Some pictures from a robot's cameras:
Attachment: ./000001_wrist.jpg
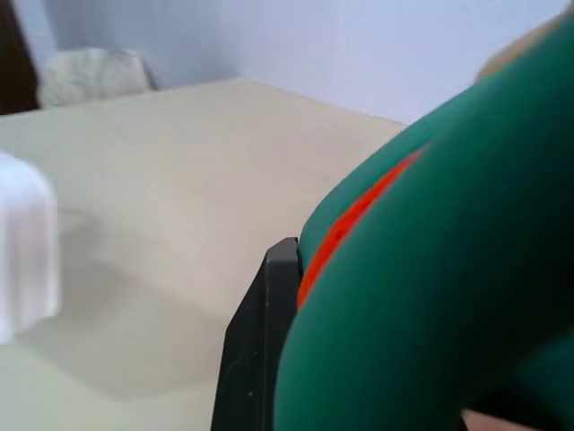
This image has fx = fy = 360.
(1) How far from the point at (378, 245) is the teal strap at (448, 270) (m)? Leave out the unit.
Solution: 0.010
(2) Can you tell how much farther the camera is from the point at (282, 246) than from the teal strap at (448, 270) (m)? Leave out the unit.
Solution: 0.043
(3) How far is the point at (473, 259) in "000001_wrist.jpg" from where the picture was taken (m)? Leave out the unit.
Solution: 0.047
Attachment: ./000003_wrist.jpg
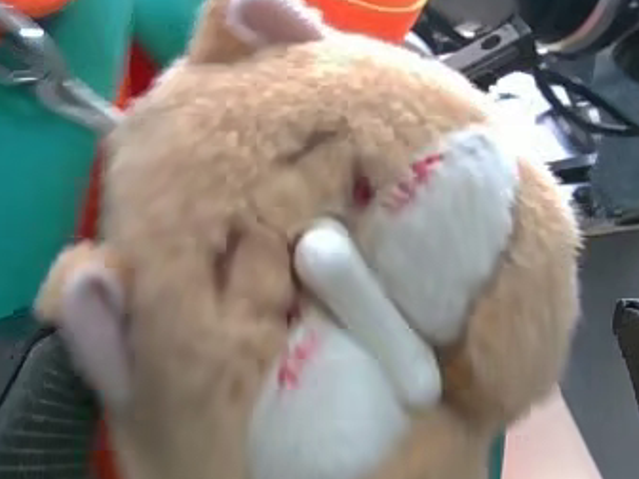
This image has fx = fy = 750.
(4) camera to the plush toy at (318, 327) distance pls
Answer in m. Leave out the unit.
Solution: 0.085
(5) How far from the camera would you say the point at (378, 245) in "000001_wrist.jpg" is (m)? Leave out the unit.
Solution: 0.052
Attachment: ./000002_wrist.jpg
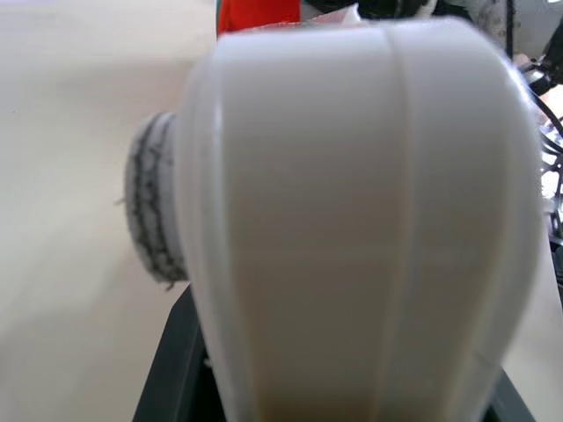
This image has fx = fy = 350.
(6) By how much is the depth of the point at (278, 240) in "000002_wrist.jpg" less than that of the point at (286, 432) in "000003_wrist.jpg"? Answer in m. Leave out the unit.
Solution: 0.027
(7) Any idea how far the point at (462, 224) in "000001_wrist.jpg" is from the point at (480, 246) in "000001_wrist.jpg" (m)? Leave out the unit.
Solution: 0.004
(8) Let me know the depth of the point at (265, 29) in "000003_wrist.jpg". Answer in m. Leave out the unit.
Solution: 0.100
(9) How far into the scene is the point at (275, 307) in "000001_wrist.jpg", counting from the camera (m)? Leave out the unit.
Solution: 0.065
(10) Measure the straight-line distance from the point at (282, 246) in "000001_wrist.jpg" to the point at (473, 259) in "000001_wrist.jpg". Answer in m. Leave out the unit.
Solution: 0.050
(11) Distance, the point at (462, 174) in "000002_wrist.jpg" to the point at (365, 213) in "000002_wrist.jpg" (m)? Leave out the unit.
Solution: 0.016
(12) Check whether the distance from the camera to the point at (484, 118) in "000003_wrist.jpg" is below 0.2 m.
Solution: yes
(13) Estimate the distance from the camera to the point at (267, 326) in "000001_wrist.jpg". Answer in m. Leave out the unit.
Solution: 0.062
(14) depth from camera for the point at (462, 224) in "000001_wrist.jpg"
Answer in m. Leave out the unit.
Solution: 0.047
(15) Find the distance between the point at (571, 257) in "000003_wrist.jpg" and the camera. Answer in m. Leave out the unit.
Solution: 0.092
